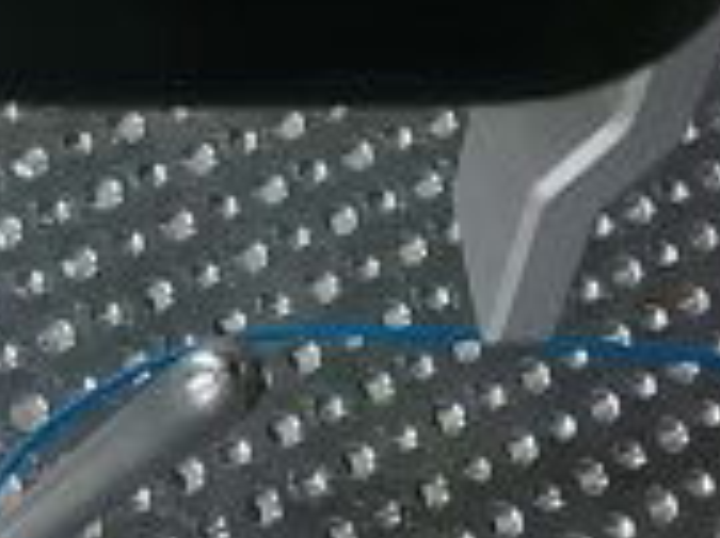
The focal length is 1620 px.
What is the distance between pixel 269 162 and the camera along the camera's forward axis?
417 mm

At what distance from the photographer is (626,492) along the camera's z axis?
1.408ft

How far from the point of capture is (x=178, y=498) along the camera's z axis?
1.235ft

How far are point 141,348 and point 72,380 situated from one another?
20 mm

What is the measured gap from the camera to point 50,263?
1.249 ft

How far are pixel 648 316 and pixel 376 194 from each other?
3.20 inches

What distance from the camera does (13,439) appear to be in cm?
36.1

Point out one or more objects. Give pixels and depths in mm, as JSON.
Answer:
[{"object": "plain metal post", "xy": [98, 482], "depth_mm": 284}]

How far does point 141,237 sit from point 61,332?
0.110ft

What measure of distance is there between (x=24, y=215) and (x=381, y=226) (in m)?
0.096

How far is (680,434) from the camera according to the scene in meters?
0.443

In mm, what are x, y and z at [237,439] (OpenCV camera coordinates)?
(-29, 41, 388)

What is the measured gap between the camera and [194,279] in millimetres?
397

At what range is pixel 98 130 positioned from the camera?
1.308ft

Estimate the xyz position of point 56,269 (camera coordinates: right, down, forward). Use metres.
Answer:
(-0.072, 0.000, 0.381)
